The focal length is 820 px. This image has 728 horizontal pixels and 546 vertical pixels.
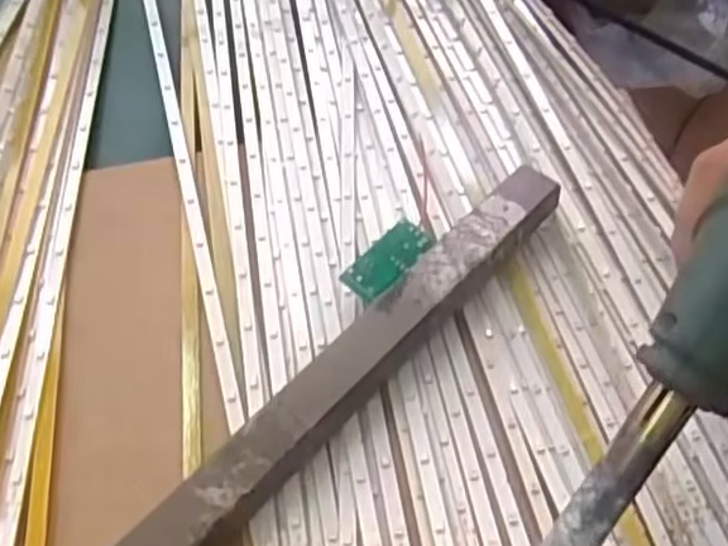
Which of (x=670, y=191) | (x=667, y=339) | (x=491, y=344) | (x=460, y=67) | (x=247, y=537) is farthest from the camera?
(x=460, y=67)

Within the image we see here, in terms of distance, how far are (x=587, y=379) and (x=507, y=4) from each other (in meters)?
0.23

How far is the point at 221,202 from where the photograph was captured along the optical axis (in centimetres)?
36.0

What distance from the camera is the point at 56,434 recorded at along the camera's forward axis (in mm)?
299

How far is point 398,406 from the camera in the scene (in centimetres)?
29.8

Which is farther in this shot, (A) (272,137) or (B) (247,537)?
(A) (272,137)

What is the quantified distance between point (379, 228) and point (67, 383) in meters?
0.14

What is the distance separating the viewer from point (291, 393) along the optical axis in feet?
0.94

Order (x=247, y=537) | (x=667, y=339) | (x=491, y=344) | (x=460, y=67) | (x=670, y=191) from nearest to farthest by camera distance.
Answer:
(x=667, y=339) < (x=247, y=537) < (x=491, y=344) < (x=670, y=191) < (x=460, y=67)

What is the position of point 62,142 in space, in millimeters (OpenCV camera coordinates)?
(-136, -59, 389)

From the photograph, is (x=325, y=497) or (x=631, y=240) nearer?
(x=325, y=497)

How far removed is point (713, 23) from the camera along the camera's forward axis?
1001 millimetres

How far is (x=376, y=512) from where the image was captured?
271 mm

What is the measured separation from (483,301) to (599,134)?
0.11m

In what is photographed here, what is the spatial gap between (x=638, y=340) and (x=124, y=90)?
275mm

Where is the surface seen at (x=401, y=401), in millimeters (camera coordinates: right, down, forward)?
(14, 47, 300)

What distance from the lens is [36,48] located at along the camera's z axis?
42.8 centimetres

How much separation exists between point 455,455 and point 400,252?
0.275 feet

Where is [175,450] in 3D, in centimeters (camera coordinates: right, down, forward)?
(-6.6, 6.3, 29.2)

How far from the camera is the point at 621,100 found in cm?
38.9

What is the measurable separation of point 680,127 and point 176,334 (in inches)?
36.87

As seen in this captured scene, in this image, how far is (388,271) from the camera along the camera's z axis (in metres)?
0.32
